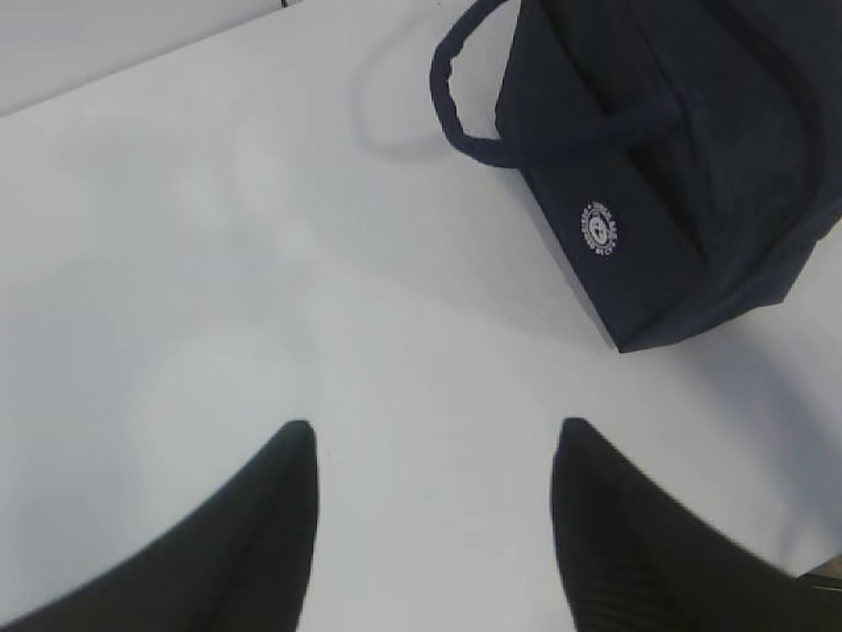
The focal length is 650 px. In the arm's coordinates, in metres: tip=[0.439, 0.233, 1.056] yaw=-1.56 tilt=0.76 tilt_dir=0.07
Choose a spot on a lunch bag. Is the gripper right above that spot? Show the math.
Lunch bag: pixel (684, 173)
Spot straight below the gripper: (454, 536)
Error right in the image ≈ 0.115 m
Error up in the image ≈ 0.160 m
Image right, in the arm's axes = (cos(yaw), sin(yaw)) = (cos(-1.56), sin(-1.56)) = (0.011, -1.000)
Image up, in the arm's axes = (-sin(yaw), cos(yaw)) = (1.000, 0.011)
Move = error right × image right + error up × image up = 0.115 × (0.011, -1.000) + 0.160 × (1.000, 0.011) = (0.161, -0.113) m
New position = tip + move = (0.439, 0.233) + (0.161, -0.113) = (0.600, 0.120) m
Length of the move = √(0.161² + (-0.113)²) = 0.197 m
Lined up (within 0.02 m)? 0.197 ≥ 0.02, so no
